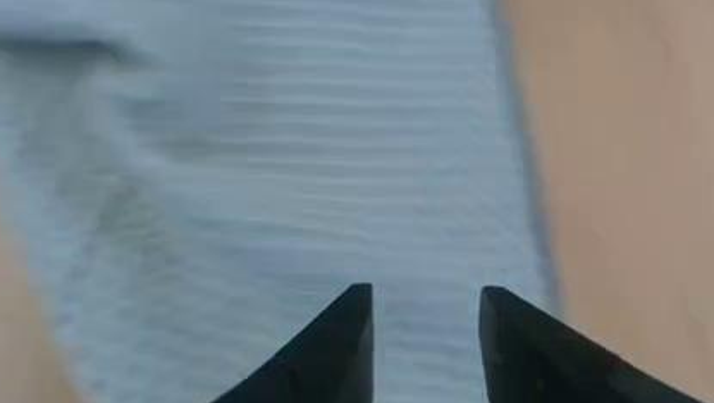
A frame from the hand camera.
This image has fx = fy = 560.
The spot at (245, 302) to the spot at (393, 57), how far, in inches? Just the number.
4.0
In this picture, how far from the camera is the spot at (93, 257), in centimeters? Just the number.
18.3
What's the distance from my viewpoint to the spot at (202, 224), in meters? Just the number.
0.187
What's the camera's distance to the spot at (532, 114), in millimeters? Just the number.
204
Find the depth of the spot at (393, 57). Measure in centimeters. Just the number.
20.5
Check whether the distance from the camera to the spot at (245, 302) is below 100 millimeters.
Nope
